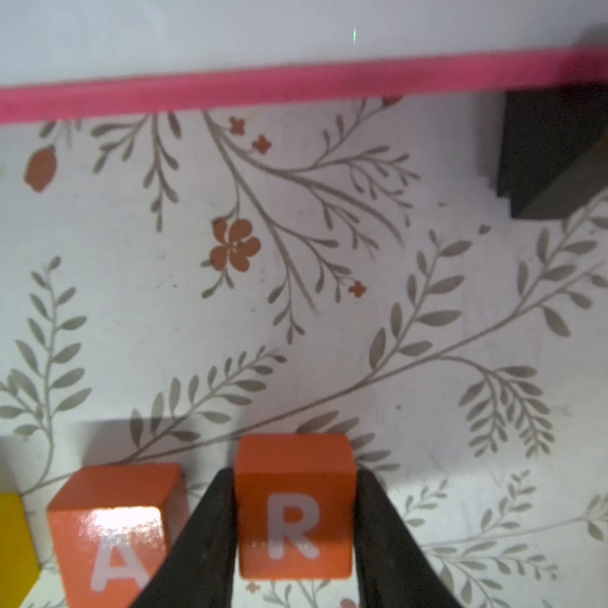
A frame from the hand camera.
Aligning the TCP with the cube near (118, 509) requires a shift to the left.
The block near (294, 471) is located 1.8 centimeters from the end effector's fingertips.
